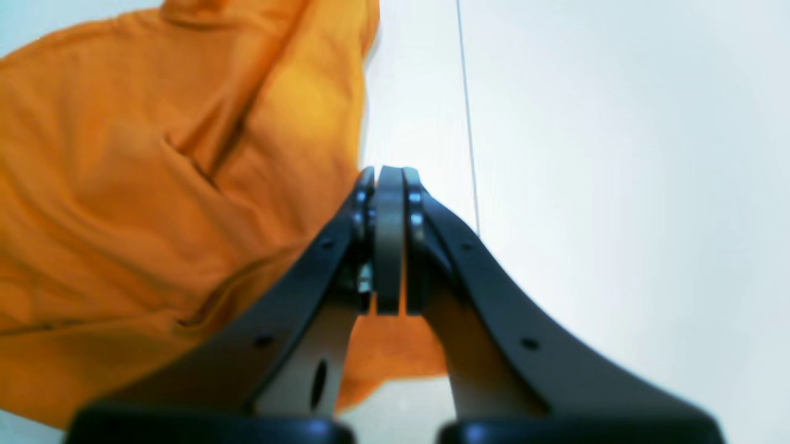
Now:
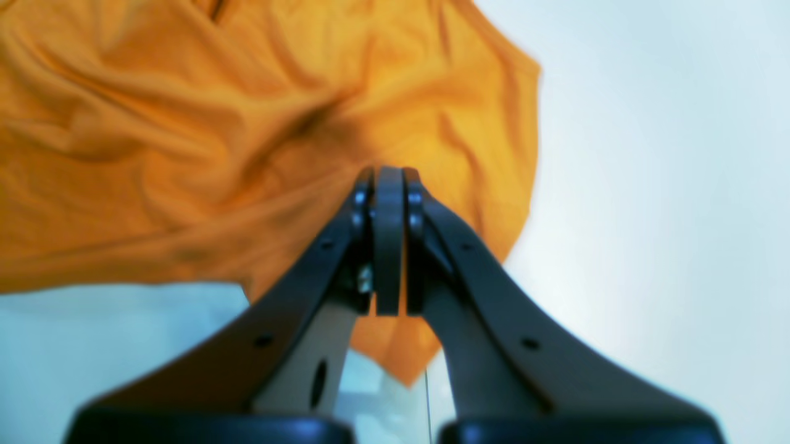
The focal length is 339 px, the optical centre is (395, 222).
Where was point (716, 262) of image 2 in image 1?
[780, 305]
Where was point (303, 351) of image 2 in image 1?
on the gripper
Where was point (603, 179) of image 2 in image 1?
[672, 222]
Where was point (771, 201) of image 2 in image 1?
out of view
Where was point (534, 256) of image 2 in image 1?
[607, 301]
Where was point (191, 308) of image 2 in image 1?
hidden
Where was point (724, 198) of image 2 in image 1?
[783, 243]
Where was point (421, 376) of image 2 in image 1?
hidden
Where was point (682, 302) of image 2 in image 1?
[751, 346]
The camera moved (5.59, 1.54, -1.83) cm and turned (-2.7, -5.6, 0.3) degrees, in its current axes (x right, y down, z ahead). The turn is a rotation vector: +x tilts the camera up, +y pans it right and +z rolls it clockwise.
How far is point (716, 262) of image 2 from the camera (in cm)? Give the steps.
Match in image 1: (780, 305)
Lens distortion: too large to triangulate
Estimated depth ≈ 18.3 cm
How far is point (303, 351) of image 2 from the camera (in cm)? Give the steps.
Match in image 1: it moves with the camera, so can't triangulate
Estimated depth ≈ 6.1 cm
